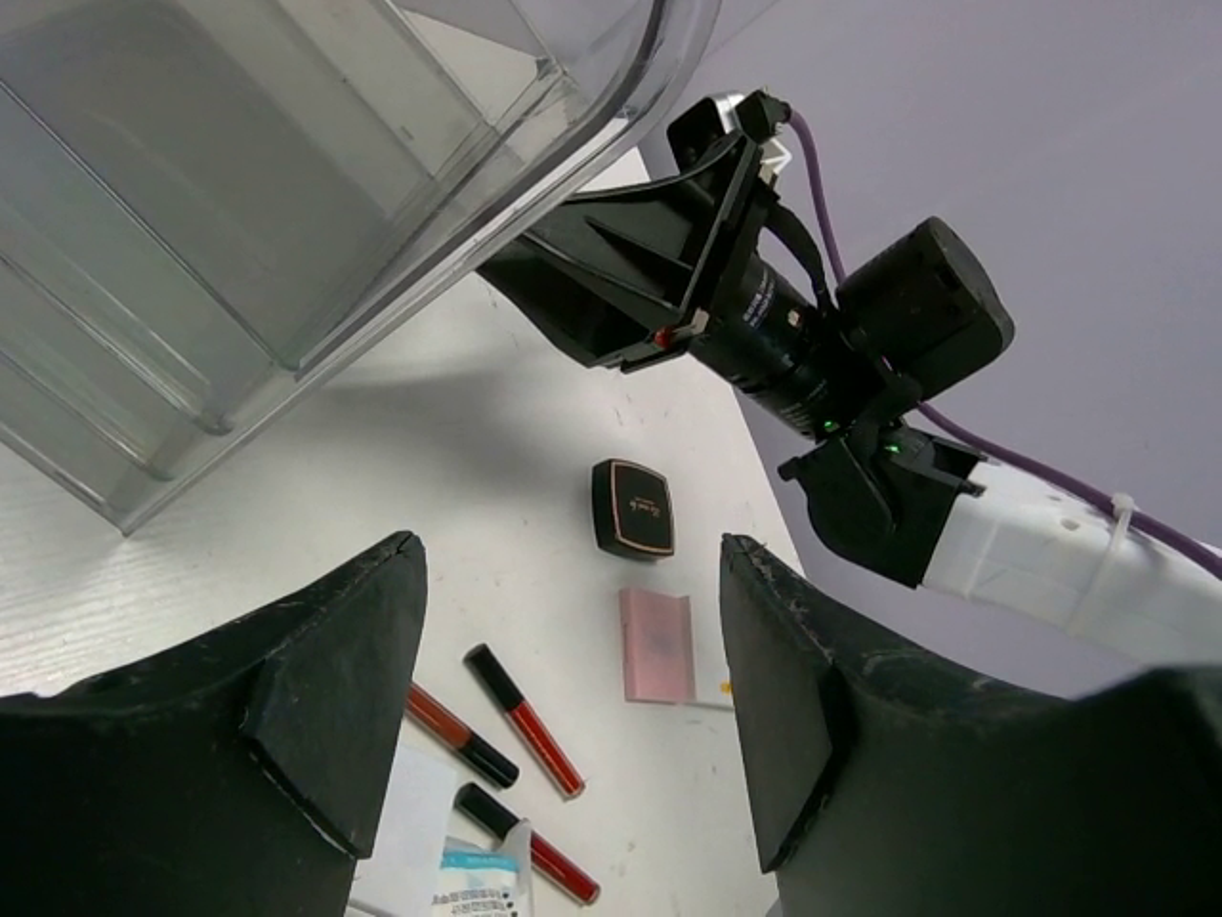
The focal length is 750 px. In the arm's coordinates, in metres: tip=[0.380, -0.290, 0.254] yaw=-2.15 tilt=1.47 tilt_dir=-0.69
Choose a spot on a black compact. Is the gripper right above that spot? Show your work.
Black compact: at (634, 524)
Where the gripper would land: (145, 722)
Gap right in the image ~ 0.259 m
Gap up in the image ~ 0.170 m
Image right, in the arm's axes = (cos(yaw), sin(yaw)) = (cos(-2.15), sin(-2.15)) = (-0.547, -0.837)
Image up, in the arm's axes = (-sin(yaw), cos(yaw)) = (0.837, -0.547)
Move = gap right * image right + gap up * image up = 0.259 * (-0.547, -0.837) + 0.170 * (0.837, -0.547) = (0.001, -0.310) m
Goal = tip + move = (0.380, -0.290) + (0.001, -0.310) = (0.381, -0.600) m
Length of the move = sqrt(0.001**2 + (-0.310)**2) = 0.310 m
Lined up (within 0.02 m)? 0.310 >= 0.02, so no
